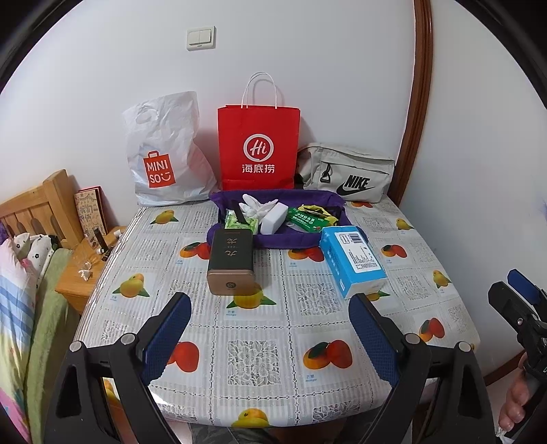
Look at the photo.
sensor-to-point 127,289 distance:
35 cm.
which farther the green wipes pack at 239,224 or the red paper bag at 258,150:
The red paper bag.
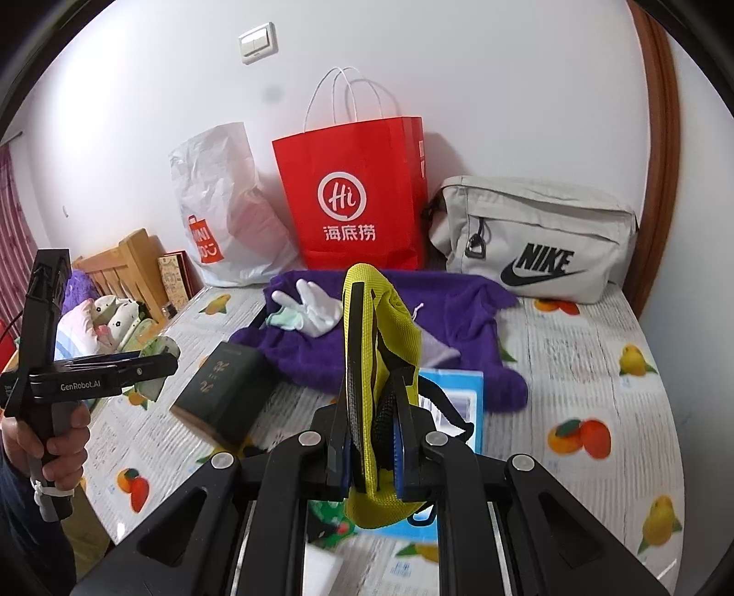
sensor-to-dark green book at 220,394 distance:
26 cm.
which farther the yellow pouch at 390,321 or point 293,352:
Point 293,352.
